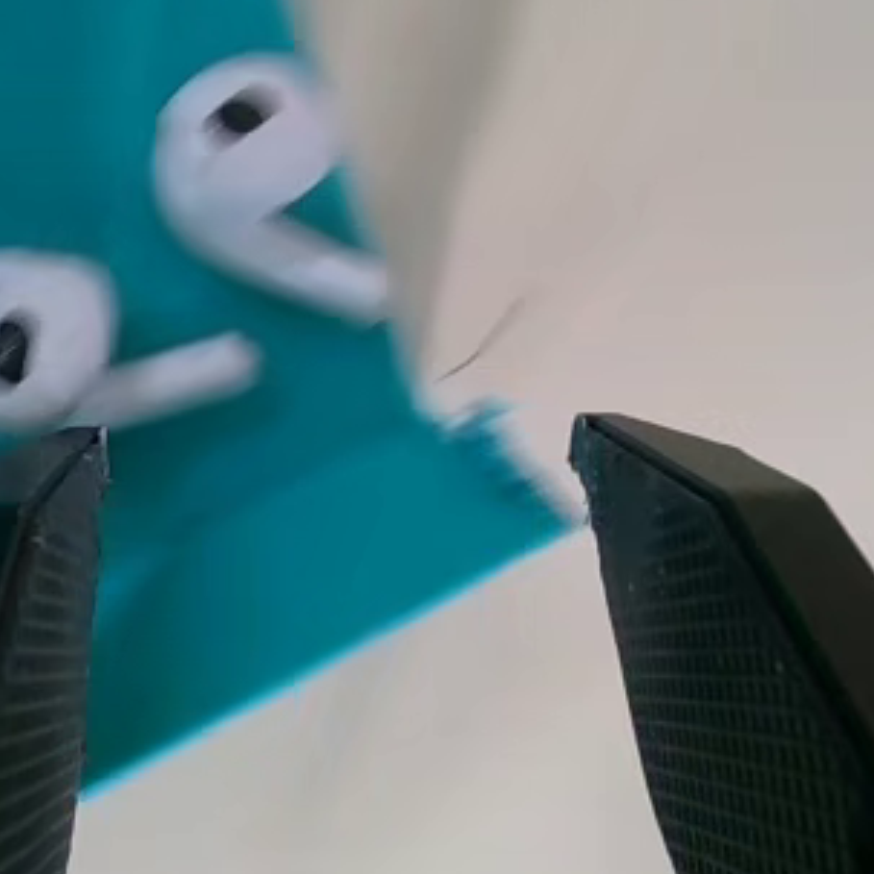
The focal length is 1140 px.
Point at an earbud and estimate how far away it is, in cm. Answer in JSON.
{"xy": [246, 145], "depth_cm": 13.3}
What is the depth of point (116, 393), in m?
0.137
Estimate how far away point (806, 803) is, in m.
0.063
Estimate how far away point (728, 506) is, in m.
0.074
